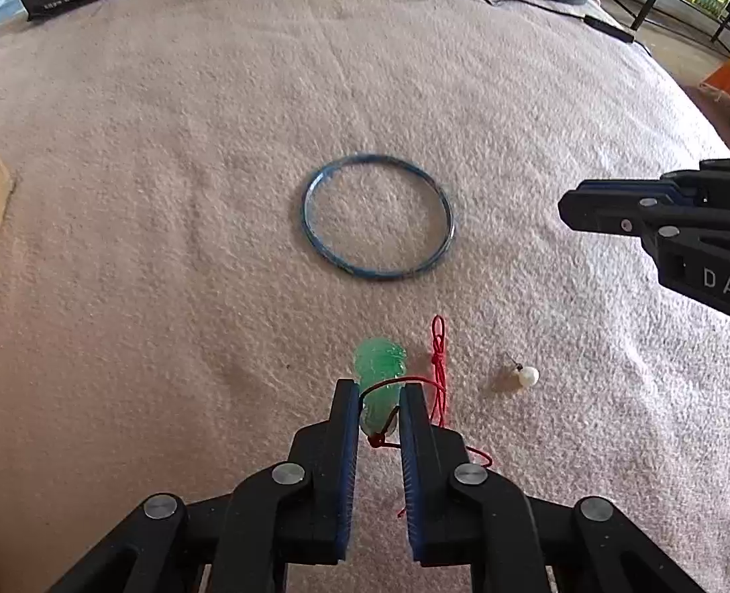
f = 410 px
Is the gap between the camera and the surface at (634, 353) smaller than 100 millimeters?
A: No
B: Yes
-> A: No
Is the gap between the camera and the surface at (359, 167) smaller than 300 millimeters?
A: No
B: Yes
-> B: Yes
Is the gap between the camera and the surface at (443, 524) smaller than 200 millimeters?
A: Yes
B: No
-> A: Yes
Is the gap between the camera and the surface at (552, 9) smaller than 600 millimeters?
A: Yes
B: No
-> A: Yes
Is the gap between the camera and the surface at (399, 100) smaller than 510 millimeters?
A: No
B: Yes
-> B: Yes
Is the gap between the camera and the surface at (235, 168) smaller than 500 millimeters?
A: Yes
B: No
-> A: Yes
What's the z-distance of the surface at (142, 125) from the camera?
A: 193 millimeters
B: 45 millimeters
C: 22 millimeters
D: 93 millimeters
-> A: 193 millimeters
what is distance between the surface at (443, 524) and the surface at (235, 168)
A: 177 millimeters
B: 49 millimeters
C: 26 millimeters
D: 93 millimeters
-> A: 177 millimeters
